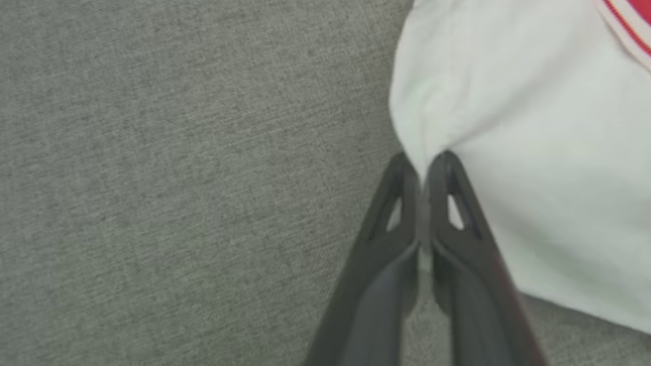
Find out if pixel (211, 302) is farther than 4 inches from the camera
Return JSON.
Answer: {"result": true}
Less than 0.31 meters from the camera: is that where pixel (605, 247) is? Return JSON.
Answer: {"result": true}
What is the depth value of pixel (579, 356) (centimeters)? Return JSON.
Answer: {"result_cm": 15.2}
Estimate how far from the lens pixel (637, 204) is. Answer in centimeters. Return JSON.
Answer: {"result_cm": 12.7}
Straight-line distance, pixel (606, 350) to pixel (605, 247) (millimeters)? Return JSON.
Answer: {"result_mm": 44}
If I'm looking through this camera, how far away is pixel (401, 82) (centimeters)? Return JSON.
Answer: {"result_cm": 11.5}
